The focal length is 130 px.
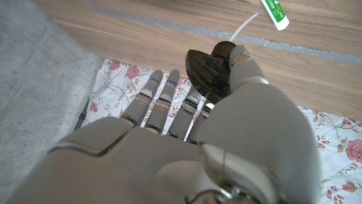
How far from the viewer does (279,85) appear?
410mm

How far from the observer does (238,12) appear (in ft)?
0.764

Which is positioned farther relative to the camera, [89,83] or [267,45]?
[89,83]

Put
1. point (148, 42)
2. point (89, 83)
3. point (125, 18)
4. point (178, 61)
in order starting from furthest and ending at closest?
point (89, 83) → point (178, 61) → point (148, 42) → point (125, 18)

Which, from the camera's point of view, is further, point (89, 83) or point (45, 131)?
point (89, 83)

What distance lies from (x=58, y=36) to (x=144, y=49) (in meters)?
0.310

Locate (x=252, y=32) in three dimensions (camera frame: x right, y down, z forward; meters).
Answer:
(0.144, -0.143, 0.262)

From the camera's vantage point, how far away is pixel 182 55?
399 millimetres

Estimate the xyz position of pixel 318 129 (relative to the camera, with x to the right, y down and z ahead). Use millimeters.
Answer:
(539, 85, 499)

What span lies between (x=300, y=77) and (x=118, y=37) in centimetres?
54.9

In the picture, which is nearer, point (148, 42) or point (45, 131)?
point (148, 42)

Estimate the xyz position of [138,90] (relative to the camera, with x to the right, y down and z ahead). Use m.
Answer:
(-0.195, -0.065, 0.551)

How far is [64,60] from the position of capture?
47.4 cm

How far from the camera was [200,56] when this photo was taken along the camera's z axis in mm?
123

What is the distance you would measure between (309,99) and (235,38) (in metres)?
0.378

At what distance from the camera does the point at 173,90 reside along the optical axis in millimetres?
149

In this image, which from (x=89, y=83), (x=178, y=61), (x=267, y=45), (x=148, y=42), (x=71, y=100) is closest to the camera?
(x=267, y=45)

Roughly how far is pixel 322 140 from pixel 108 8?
825 millimetres

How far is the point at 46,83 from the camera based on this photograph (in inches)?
17.12

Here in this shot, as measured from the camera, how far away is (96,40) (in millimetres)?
449

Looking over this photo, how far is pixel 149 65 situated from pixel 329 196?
812 mm

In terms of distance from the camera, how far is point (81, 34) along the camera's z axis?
436mm

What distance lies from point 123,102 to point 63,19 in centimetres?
29.8
